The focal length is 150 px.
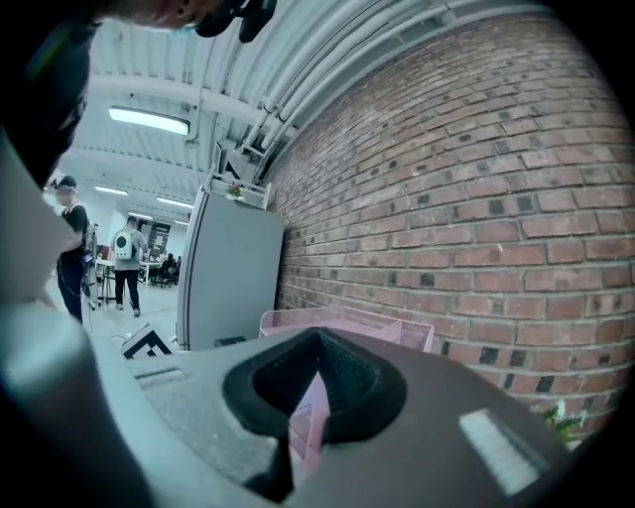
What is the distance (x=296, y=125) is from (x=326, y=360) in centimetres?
216.8

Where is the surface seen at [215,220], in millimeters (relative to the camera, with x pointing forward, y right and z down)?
(711, -548, -174)

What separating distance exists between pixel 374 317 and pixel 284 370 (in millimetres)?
458

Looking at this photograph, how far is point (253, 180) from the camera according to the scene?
7.107 ft

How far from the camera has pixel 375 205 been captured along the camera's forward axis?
52.4cm

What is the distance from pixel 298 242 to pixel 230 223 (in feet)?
1.352

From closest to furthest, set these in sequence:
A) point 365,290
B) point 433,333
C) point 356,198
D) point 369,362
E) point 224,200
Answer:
point 369,362
point 433,333
point 365,290
point 356,198
point 224,200

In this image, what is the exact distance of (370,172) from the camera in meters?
0.561

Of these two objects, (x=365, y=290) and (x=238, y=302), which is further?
(x=238, y=302)

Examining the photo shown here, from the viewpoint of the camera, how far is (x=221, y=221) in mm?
733

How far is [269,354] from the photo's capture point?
6.7 cm

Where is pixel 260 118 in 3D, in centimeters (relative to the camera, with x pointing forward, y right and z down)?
(110.9, -55.0, -129.9)

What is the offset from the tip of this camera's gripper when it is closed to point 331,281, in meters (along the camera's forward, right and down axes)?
(0.534, 0.069, 0.069)

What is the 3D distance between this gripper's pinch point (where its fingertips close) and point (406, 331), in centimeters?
39.9

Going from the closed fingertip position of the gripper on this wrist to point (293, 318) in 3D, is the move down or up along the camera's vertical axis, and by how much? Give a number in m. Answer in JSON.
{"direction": "down", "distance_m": 0.134}

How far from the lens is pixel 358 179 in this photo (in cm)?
61.1

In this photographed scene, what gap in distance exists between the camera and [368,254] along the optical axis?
20.33 inches

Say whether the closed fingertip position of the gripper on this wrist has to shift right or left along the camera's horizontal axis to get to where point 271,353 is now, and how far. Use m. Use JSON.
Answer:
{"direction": "left", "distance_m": 0.017}

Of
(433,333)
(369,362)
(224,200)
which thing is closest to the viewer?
(369,362)

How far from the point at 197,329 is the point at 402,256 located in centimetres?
98.9

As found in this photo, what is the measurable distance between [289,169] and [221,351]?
1.563 metres

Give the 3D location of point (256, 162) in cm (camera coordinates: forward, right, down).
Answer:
(183.8, -85.7, -127.7)

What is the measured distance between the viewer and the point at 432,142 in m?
0.362

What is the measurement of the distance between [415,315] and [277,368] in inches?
16.81

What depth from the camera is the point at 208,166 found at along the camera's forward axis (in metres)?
2.325

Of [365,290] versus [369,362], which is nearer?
[369,362]
